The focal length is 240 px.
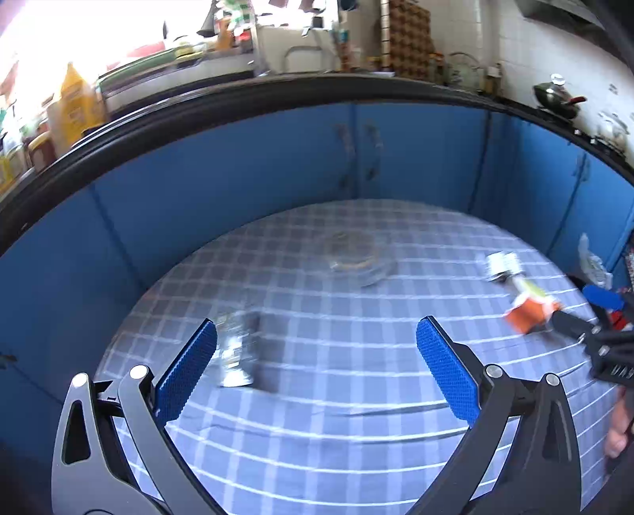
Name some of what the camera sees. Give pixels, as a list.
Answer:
- clear lid (354, 258)
- crumpled clear wrapper (235, 352)
- orange wrapper (529, 311)

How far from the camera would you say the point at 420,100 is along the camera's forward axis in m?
0.41

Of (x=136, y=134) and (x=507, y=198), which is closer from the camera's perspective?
(x=136, y=134)

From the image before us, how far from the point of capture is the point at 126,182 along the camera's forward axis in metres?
0.20

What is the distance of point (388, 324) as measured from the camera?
198mm

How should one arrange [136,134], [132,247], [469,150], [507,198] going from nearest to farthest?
[136,134] → [132,247] → [469,150] → [507,198]

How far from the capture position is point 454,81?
0.93m

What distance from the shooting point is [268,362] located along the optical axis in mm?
177

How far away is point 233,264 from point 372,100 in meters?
0.34

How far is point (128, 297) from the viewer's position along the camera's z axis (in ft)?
0.84

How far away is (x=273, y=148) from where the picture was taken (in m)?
0.29

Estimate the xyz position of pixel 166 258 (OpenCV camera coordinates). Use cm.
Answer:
(-19.5, 0.6, 27.7)

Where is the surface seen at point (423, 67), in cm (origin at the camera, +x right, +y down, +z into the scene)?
(50.8, -88.5, 82.1)

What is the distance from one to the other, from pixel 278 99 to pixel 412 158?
342mm

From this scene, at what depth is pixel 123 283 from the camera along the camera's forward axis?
24.5cm

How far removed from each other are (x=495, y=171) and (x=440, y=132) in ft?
2.54

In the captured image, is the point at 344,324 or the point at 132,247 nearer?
the point at 344,324

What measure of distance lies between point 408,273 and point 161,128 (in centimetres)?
30.6
